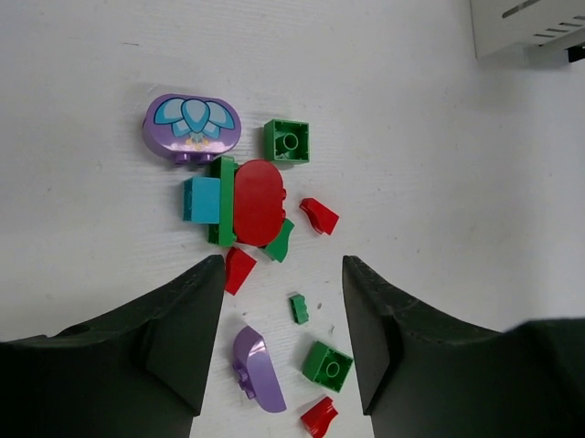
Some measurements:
If I slice the image with a vertical cut through the gripper, which piece, right or left, would not contain the purple half-round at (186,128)?
=> right
A person stands across from the camera looking straight at it. To that person, is the green one-stud cube at (325,367) on the right or left side of the purple half-round?
=> left
Suppose the wrist-camera picture is spun 180 degrees. Of the purple half-round or the green one-stud cube at (325,367), which ends up closer to the image's top?
=> the green one-stud cube
